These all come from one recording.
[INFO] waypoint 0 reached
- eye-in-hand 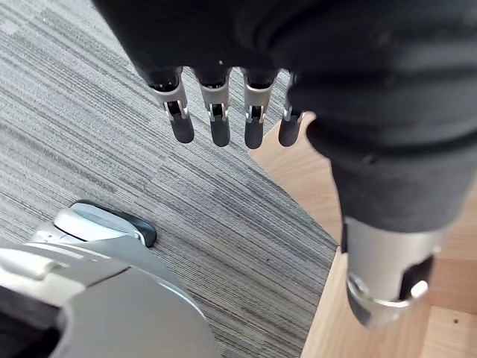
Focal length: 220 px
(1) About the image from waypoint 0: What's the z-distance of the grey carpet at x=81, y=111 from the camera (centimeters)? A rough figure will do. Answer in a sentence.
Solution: From the lens, the grey carpet at x=81, y=111 is about 56 centimeters away.
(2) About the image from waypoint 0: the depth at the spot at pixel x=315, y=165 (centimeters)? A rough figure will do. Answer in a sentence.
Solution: The camera sees the spot at pixel x=315, y=165 at a depth of 50 centimeters.
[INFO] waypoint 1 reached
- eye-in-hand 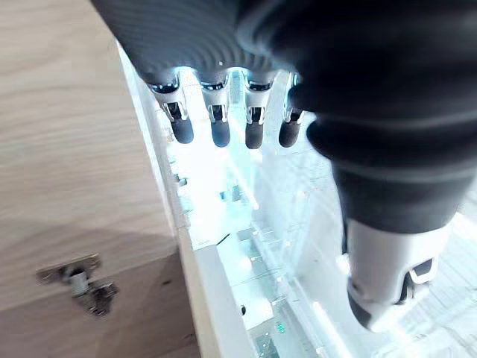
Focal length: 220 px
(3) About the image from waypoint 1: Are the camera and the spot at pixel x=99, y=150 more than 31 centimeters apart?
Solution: No
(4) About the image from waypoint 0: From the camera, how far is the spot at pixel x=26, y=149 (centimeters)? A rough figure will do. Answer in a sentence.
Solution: The scene depth at the spot at pixel x=26, y=149 is 51 centimeters.
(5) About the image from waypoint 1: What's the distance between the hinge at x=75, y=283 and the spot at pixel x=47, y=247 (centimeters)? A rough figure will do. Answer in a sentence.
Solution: The straight-line distance between the hinge at x=75, y=283 and the spot at pixel x=47, y=247 is 5 centimeters.
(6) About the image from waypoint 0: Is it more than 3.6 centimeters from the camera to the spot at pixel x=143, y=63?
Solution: Yes
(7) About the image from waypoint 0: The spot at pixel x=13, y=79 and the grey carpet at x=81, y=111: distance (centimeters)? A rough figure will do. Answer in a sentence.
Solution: Measured in 3D, the distance from the spot at pixel x=13, y=79 to the grey carpet at x=81, y=111 is 16 centimeters.
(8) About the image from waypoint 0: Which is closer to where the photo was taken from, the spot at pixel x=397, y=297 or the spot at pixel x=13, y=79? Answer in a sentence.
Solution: Between the spot at pixel x=397, y=297 and the spot at pixel x=13, y=79, the one that comes first in depth is the spot at pixel x=397, y=297.
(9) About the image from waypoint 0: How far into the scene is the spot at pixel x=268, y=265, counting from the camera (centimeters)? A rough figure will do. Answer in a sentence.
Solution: The z-distance from the camera to the spot at pixel x=268, y=265 is 65 centimeters.
